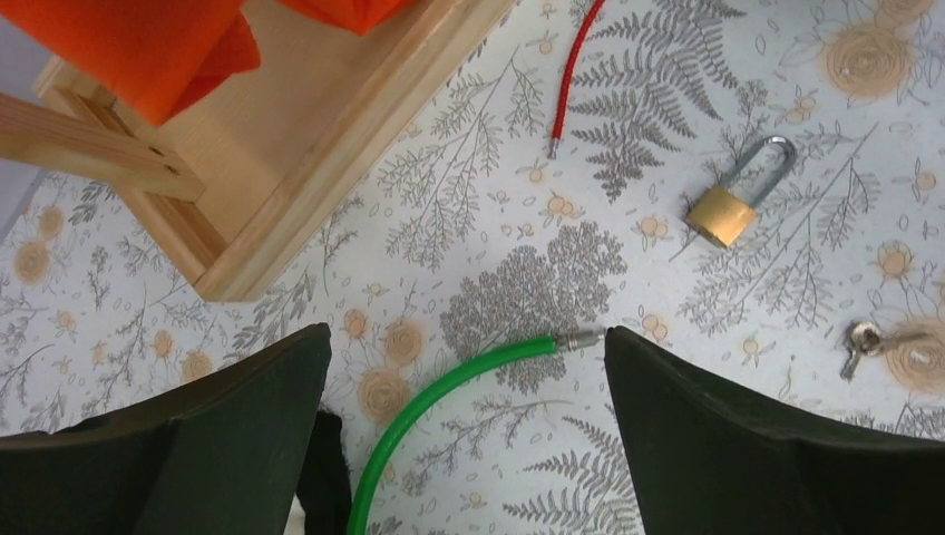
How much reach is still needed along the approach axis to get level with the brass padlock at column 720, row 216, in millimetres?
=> about 122 millimetres
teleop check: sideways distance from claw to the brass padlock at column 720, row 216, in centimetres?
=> 14.5 centimetres to the right
